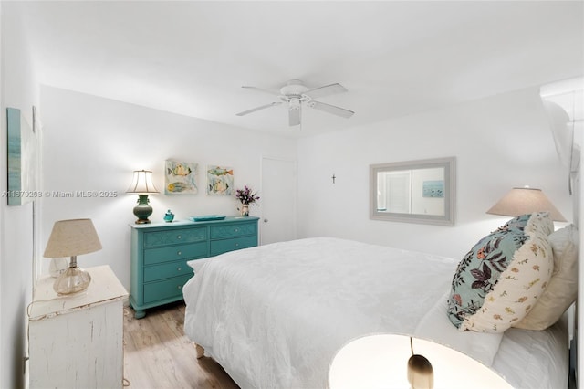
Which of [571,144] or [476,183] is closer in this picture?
[571,144]

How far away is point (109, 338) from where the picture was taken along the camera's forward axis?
1.47 m

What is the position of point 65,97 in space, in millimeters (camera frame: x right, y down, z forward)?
(-2396, -1027, 2660)

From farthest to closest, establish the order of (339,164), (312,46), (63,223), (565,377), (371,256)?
(339,164) > (371,256) > (312,46) > (63,223) > (565,377)

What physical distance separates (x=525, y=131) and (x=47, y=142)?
489 centimetres

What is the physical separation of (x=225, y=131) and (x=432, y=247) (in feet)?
11.0

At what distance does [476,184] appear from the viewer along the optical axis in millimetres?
2879

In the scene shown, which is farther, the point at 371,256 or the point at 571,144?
the point at 371,256

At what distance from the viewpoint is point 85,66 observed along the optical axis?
2.16 metres

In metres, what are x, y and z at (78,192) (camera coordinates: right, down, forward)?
(-2.33, -0.02, 2.75)

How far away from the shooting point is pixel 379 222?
3744mm

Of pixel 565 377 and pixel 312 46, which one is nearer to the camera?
pixel 565 377

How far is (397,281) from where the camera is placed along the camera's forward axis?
5.12 feet

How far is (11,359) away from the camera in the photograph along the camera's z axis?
116 centimetres

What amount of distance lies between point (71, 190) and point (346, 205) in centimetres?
359

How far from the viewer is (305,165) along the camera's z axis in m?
4.88

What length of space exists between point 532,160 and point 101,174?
460cm

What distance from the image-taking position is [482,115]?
284 cm

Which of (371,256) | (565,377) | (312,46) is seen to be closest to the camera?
(565,377)

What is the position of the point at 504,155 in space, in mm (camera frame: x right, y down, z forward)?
(2273, -415, 2697)

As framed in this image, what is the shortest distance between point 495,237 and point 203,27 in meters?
1.98

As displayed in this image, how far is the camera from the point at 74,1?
1.45m

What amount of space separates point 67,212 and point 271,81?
2560 millimetres
